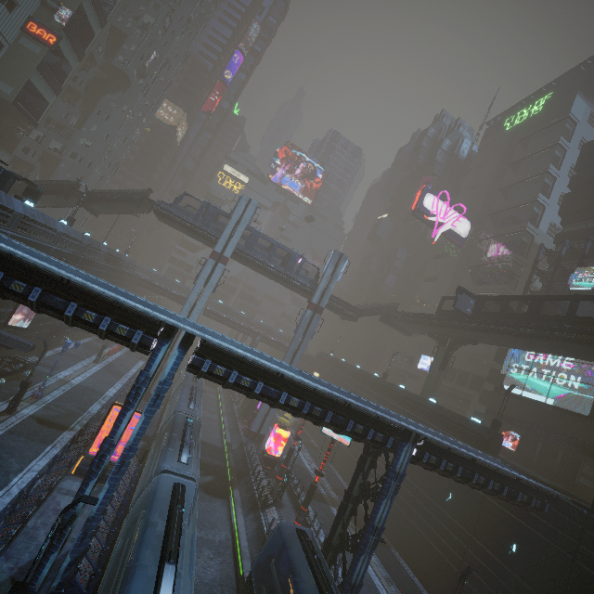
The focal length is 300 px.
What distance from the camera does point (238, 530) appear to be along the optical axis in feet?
70.5

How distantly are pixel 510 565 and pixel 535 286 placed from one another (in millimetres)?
45826

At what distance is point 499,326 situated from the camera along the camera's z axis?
3022cm

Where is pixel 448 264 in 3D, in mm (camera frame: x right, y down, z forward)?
(32636, -6887, 63875)

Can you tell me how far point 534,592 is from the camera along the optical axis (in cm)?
1878

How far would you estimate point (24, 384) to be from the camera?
21.7m

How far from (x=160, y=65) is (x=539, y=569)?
81.8 meters

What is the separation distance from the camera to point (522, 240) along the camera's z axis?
168 feet

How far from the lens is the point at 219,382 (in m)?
14.0

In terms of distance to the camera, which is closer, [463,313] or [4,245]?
[4,245]

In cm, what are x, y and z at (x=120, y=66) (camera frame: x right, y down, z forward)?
(-3014, -3931, 5062)

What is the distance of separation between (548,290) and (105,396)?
171ft

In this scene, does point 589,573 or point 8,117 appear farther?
point 8,117

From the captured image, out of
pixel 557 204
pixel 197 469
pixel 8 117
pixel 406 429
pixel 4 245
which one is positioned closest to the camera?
pixel 4 245

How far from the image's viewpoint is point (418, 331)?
46875mm

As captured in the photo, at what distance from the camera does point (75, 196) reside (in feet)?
112

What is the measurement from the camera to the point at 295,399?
14.7 m

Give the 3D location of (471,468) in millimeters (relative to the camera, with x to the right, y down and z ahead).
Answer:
(10539, 10315, 17891)

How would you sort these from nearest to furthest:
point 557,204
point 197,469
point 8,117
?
point 197,469, point 8,117, point 557,204

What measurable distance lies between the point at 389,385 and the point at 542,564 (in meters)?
22.5

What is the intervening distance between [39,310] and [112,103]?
5797 centimetres

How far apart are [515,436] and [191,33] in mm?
89906

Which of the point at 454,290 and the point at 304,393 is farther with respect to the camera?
the point at 454,290
